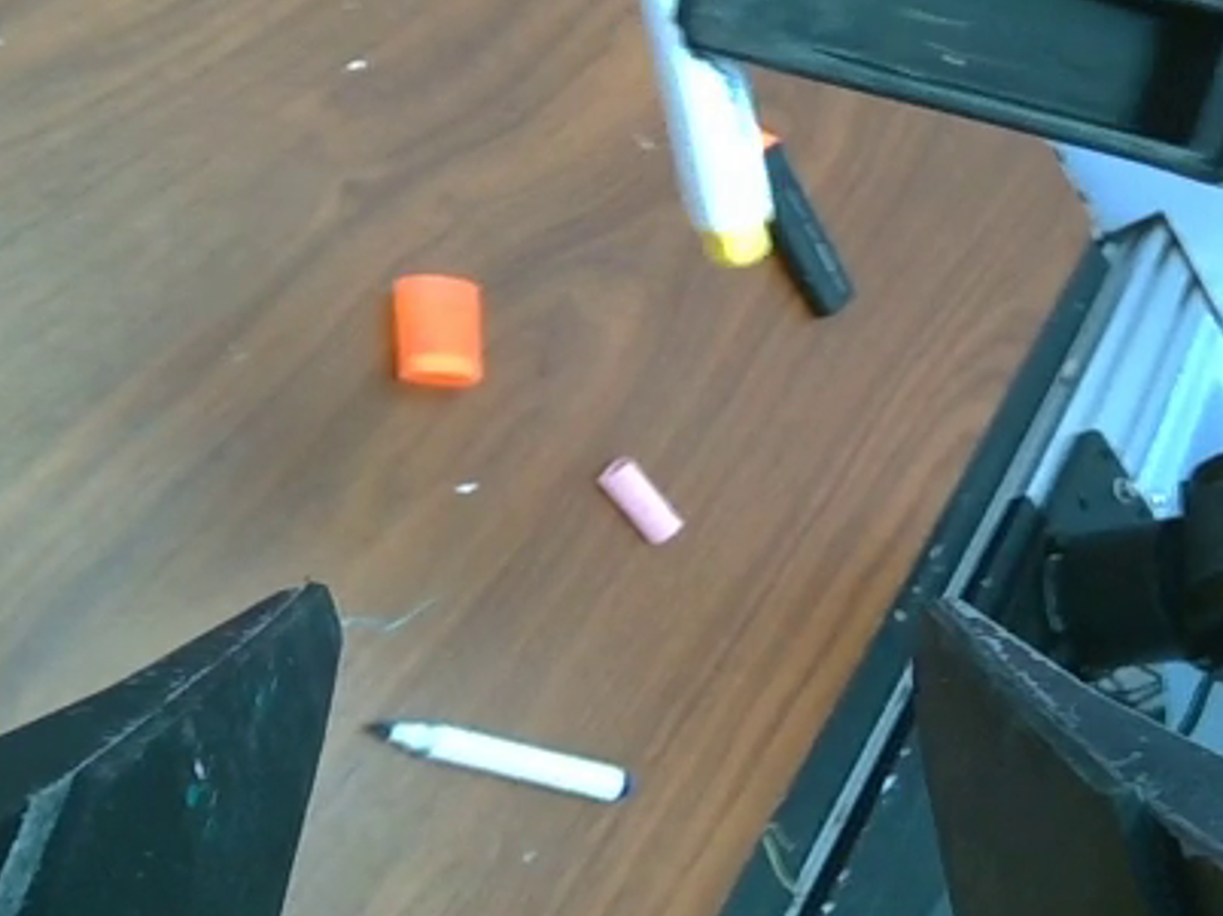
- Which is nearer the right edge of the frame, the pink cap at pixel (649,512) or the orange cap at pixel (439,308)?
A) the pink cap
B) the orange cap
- A) the pink cap
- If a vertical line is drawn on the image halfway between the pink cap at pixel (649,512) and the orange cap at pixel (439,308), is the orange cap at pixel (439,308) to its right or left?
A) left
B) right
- A) left
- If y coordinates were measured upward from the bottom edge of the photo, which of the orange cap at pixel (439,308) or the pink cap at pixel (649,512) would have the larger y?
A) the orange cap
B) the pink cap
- A) the orange cap
